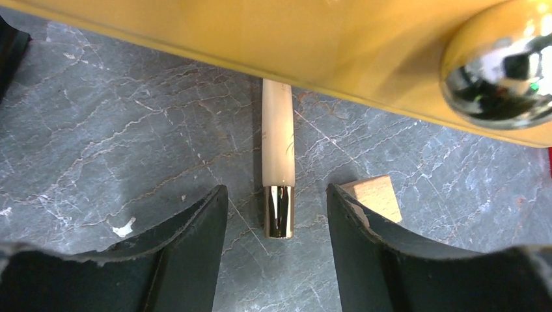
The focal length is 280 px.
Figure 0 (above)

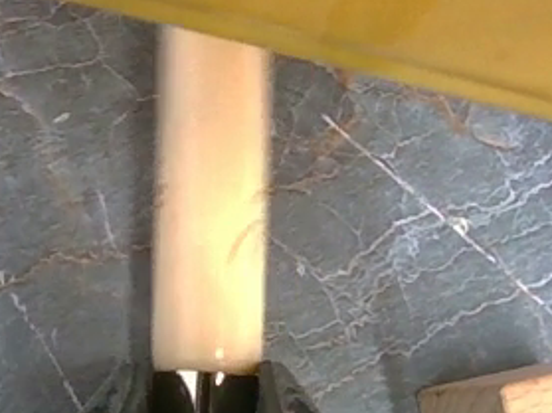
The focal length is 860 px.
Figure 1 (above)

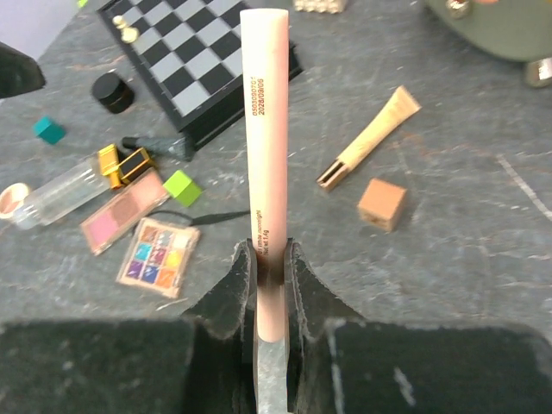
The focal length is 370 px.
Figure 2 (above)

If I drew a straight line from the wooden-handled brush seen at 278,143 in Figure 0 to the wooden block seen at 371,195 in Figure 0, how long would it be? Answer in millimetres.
63 millimeters

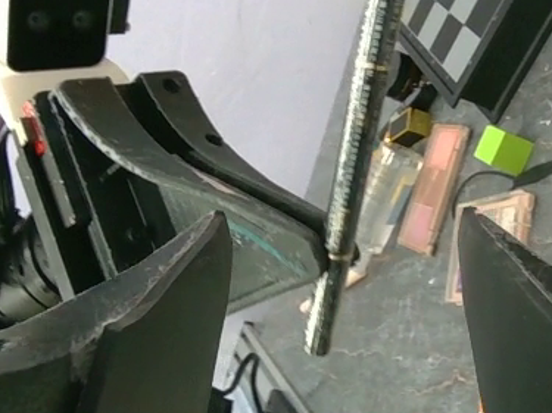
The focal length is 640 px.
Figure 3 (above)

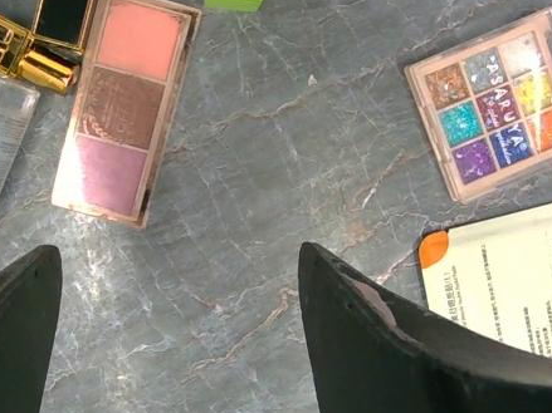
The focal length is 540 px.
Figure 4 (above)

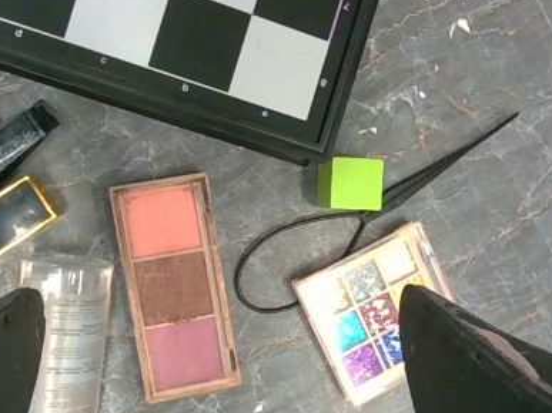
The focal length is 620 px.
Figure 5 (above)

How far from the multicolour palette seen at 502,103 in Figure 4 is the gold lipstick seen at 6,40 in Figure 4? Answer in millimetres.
228 millimeters

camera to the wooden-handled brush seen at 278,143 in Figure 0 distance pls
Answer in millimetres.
159 millimeters

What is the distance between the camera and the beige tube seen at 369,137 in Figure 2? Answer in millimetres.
349 millimeters

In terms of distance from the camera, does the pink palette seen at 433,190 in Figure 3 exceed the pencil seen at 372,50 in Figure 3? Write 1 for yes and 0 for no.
1

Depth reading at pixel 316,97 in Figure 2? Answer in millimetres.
409 millimeters

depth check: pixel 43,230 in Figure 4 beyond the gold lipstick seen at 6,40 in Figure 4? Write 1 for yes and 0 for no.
1

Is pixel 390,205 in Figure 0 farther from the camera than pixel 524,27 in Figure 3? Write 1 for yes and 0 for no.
0

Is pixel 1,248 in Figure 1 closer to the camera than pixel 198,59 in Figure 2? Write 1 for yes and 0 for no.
1

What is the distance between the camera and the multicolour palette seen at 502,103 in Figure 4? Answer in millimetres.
273 millimeters

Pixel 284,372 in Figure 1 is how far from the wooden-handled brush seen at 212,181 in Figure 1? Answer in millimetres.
35 millimeters

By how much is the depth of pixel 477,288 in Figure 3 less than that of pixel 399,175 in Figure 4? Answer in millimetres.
154 millimeters

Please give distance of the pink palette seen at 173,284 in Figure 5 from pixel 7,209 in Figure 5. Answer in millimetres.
83 millimeters

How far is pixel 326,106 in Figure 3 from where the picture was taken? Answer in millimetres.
916 millimeters

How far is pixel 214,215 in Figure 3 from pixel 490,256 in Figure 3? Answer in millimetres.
60 millimeters

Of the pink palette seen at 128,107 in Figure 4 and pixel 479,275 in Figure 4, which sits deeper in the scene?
pixel 479,275 in Figure 4

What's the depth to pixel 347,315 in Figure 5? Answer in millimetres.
311 millimeters

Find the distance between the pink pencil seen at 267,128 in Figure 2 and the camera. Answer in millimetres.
108 millimeters

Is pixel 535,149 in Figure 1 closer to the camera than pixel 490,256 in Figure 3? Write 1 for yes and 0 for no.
0

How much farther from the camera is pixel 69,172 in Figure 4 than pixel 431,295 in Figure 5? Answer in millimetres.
109 millimeters

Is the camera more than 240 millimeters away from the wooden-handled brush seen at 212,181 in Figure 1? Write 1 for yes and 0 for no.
0

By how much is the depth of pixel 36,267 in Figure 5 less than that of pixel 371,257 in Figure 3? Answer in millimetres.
321 millimeters

